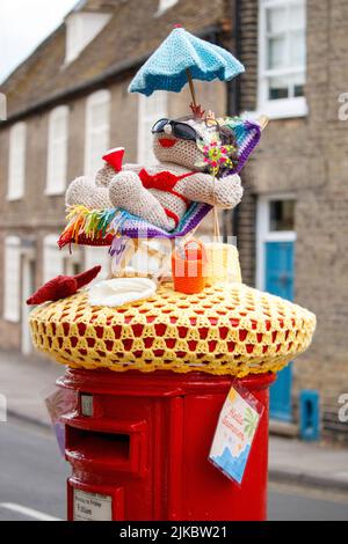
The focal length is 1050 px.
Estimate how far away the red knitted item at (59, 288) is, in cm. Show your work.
Endpoints: (28, 297), (97, 276)
Physical size ~ 23.3 cm
Apparent size = sqrt((97 - 28)**2 + (297 - 276)**2) = 72 px
Depth = focal length * physical size / apparent size = 1050 * 23.3 / 72 = 339.8 cm
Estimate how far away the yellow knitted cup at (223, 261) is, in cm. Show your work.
Endpoints: (212, 241), (212, 284)
Physical size ~ 14.1 cm
Apparent size = 284 - 241 = 43 px
Depth = focal length * physical size / apparent size = 1050 * 14.1 / 43 = 344.3 cm
